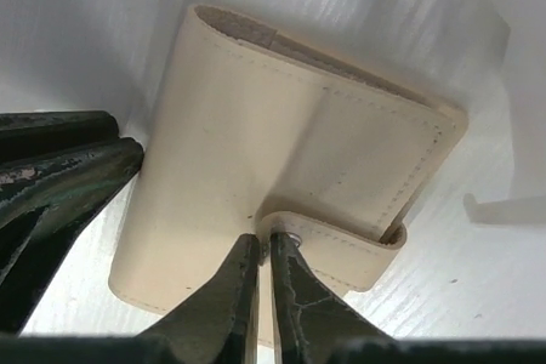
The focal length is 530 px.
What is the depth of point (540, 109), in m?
0.14
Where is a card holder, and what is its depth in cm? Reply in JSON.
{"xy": [302, 146], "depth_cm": 13.4}
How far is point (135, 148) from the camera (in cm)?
14.4
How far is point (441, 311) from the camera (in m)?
0.19
